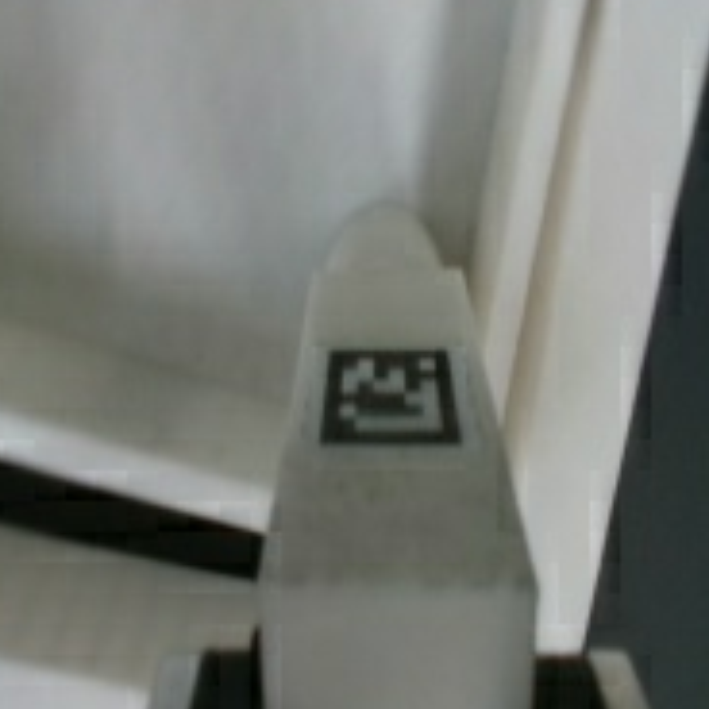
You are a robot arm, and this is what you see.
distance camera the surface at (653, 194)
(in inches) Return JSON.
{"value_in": 4.7}
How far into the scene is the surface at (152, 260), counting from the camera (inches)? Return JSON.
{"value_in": 5.9}
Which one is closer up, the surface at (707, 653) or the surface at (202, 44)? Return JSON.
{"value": "surface at (202, 44)"}
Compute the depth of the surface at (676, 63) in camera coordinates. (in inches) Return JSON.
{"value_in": 4.5}
